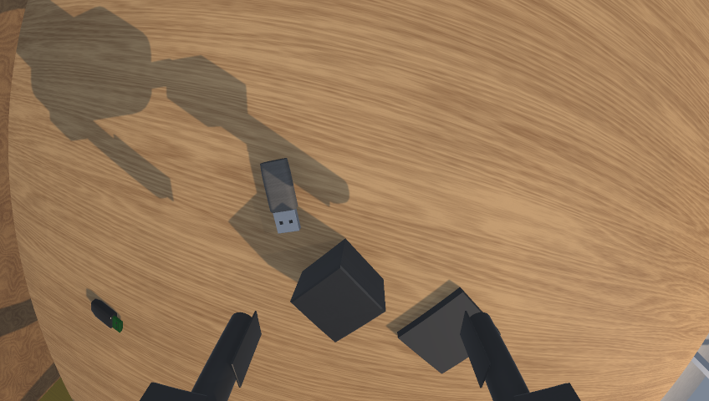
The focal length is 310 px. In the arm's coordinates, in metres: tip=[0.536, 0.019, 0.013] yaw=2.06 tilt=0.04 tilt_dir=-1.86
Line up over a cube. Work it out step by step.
Cube: at (339, 291)
Going straight down, the gripper lands at: (361, 304)
Gap right in the picture ≈ -0.010 m
Gap up in the picture ≈ 0.007 m
Picture right, in the arm's axes = (cos(yaw), sin(yaw)) = (cos(2.06), sin(2.06)) = (-0.470, 0.883)
Picture up, in the arm's axes = (-sin(yaw), cos(yaw)) = (-0.883, -0.470)
Move = gap right × picture right + gap up × picture up = -0.010 × (-0.470, 0.883) + 0.007 × (-0.883, -0.470) = (-0.001, -0.012) m
New position = tip + move = (0.536, 0.019) + (-0.001, -0.012) = (0.535, 0.007) m
Distance to move = √((-0.001)² + (-0.012)²) = 0.012 m
Lined up to begin with (within 0.02 m)? 0.012 < 0.02, so yes
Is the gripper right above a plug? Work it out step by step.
Plug: at (281, 195)
Going straight down, the gripper lands at: (361, 304)
Gap right in the picture ≈ -0.040 m
Gap up in the picture ≈ 0.045 m
Picture right, in the arm's axes = (cos(yaw), sin(yaw)) = (cos(2.06), sin(2.06)) = (-0.470, 0.883)
Picture up, in the arm's axes = (-sin(yaw), cos(yaw)) = (-0.883, -0.470)
Move = gap right × picture right + gap up × picture up = -0.040 × (-0.470, 0.883) + 0.045 × (-0.883, -0.470) = (-0.021, -0.056) m
New position = tip + move = (0.536, 0.019) + (-0.021, -0.056) = (0.515, -0.037) m
Distance to move = √((-0.021)² + (-0.056)²) = 0.060 m
Lined up (within 0.02 m)? 0.060 ≥ 0.02, so no
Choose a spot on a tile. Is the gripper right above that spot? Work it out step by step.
Tile: at (441, 332)
Going straight down, the gripper lands at: (361, 304)
Gap right in the picture ≈ 0.049 m
Gap up in the picture ≈ -0.041 m
Picture right, in the arm's axes = (cos(yaw), sin(yaw)) = (cos(2.06), sin(2.06)) = (-0.470, 0.883)
Picture up, in the arm's axes = (-sin(yaw), cos(yaw)) = (-0.883, -0.470)
Move = gap right × picture right + gap up × picture up = 0.049 × (-0.470, 0.883) + (-0.041) × (-0.883, -0.470) = (0.013, 0.063) m
New position = tip + move = (0.536, 0.019) + (0.013, 0.063) = (0.549, 0.082) m
Distance to move = √(0.013² + 0.063²) = 0.064 m
Lined up (within 0.02 m)? 0.064 ≥ 0.02, so no
